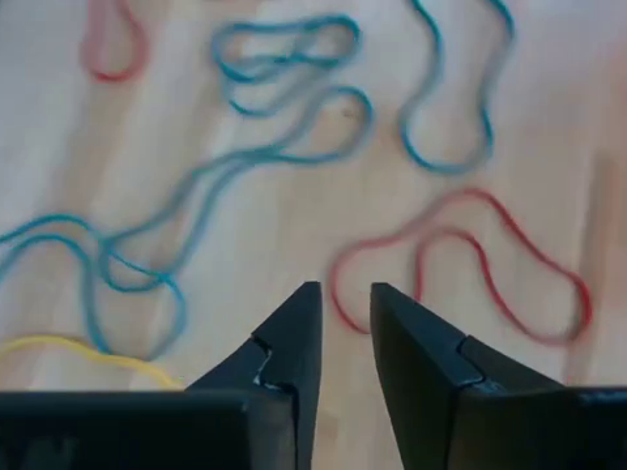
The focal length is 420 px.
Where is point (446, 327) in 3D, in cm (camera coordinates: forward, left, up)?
(8.0, -2.5, -1.7)

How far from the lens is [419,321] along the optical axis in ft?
0.269

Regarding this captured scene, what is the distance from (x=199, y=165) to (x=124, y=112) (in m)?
0.048

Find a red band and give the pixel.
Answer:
[489, 280]

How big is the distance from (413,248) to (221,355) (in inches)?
3.81

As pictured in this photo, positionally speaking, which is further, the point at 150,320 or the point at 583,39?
the point at 583,39

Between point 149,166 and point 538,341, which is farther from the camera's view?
point 149,166

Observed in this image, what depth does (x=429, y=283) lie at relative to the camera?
0.188 m

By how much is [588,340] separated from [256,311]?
0.144 metres

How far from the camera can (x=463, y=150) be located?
20.0 cm

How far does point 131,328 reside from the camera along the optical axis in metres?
0.188

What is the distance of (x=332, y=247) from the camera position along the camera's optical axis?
0.632 feet

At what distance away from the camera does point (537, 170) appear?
0.197m

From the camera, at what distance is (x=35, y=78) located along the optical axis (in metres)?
0.214

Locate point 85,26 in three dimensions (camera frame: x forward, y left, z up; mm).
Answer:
(220, 119, 108)

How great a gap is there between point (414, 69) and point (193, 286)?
14.9cm

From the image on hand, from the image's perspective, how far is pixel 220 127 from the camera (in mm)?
206

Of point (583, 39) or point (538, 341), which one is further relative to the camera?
point (583, 39)
